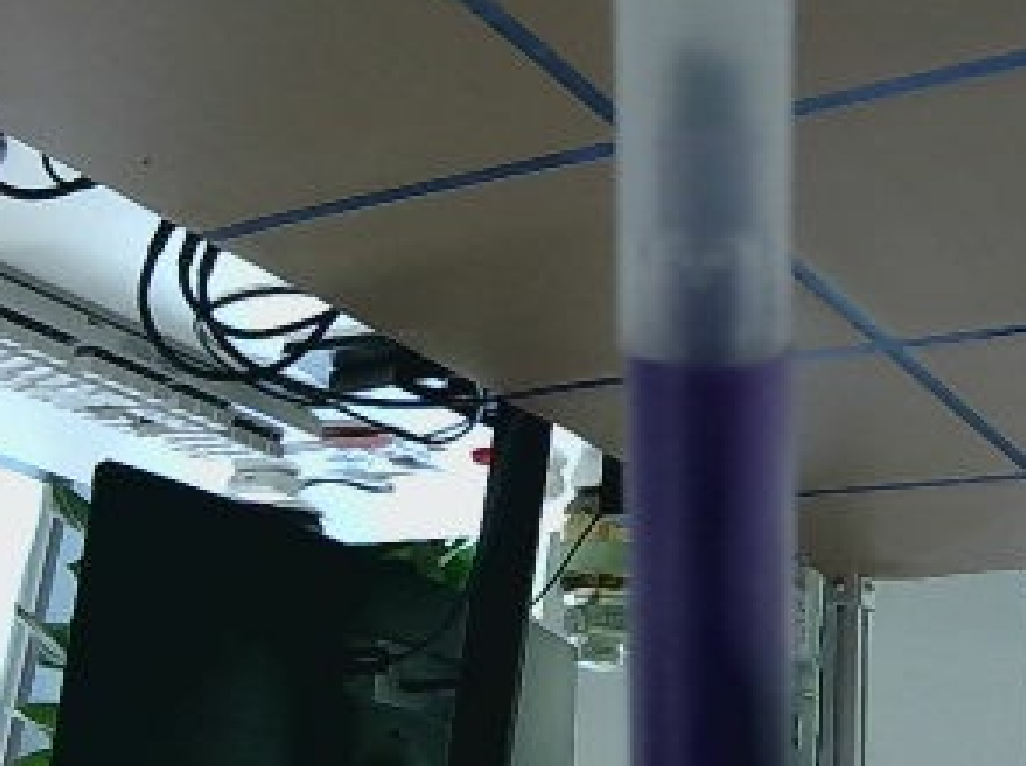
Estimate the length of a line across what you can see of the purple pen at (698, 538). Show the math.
Real size ≈ 1.5 cm
Edges: (635, 540), (793, 537)
Size in pixels = √((793 - 635)² + (540 - 537)²) = 158 px
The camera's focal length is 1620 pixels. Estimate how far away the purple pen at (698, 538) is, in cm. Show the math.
Depth = focal length · real size / size in pixels = 1620 · 1.5 / 158 = 15.4 cm
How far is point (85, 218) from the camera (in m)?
0.94
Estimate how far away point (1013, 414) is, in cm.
89.5
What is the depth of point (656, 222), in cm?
14.5
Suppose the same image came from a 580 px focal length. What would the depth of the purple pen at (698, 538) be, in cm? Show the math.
Depth = focal length · real size / size in pixels = 580 · 1.5 / 158 = 5.5 cm
